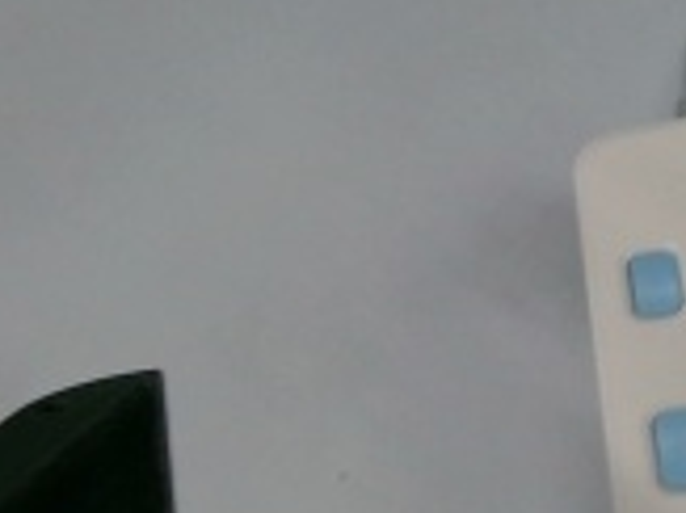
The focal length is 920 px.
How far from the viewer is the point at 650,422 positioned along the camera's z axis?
0.180 metres

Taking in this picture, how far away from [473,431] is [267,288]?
0.086 metres

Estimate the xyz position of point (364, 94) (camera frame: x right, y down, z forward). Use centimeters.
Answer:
(0.9, -5.5, 32.2)

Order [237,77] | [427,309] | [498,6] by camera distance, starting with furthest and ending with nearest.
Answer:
[237,77]
[498,6]
[427,309]

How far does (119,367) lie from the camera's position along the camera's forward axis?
287 millimetres

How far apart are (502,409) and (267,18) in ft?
0.664

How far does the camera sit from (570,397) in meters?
0.222

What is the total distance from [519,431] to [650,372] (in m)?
0.045

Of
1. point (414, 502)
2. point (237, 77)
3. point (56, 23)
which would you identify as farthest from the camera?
point (56, 23)

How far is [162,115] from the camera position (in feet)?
1.167

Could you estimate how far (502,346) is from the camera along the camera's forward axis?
0.784 feet

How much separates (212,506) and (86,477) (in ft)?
0.561

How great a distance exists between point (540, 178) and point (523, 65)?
5.1cm

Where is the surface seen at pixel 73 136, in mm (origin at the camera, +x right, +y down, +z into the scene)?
(-97, -43, 368)

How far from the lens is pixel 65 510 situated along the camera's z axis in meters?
0.078

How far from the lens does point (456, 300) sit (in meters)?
0.254

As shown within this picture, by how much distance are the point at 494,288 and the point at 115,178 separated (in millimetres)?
154

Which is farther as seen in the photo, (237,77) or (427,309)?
(237,77)

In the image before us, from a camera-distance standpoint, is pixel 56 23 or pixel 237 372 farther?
pixel 56 23

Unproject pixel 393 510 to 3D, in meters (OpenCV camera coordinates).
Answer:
(0.013, 0.063, 0.223)

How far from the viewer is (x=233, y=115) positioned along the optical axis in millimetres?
341

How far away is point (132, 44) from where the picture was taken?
1.288 ft

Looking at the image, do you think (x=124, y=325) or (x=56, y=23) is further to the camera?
(x=56, y=23)
